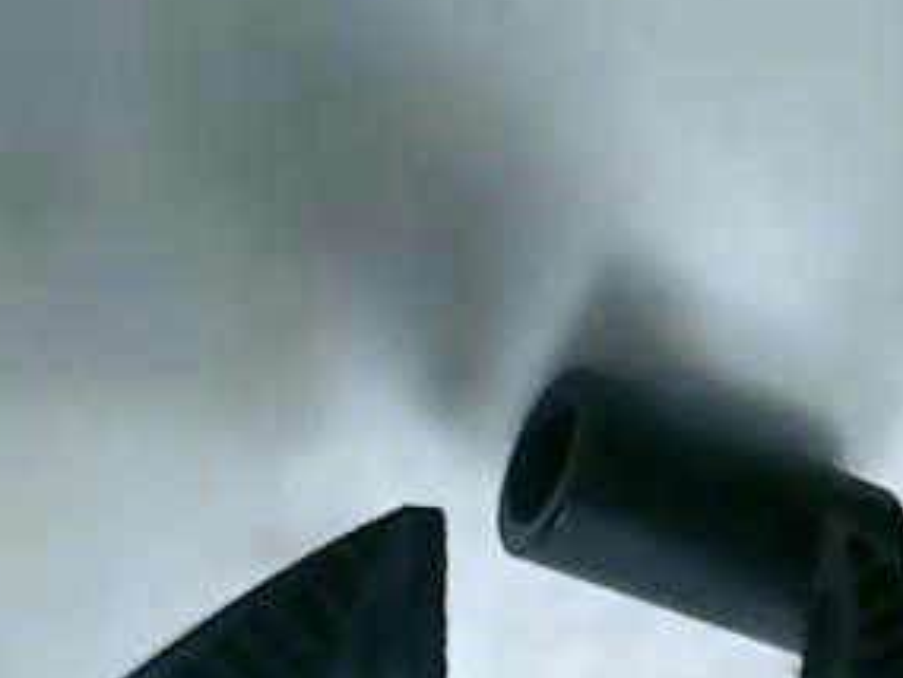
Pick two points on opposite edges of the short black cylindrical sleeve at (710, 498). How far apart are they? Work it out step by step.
Real span ≈ 1.9 cm
Edges: (672, 607), (733, 434)
Span in pixels = √((733 − 672)² + (607 − 434)²) = 183 px
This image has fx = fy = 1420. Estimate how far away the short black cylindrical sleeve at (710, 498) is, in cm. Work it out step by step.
Distance = focal length × real span / span in pixels = 1420 × 1.9 / 183 = 14.7 cm
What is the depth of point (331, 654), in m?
0.113
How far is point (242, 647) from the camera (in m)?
0.112
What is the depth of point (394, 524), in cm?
12.7
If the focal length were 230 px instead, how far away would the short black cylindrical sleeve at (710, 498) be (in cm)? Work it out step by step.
Distance = focal length × real span / span in pixels = 230 × 1.9 / 183 = 2.4 cm
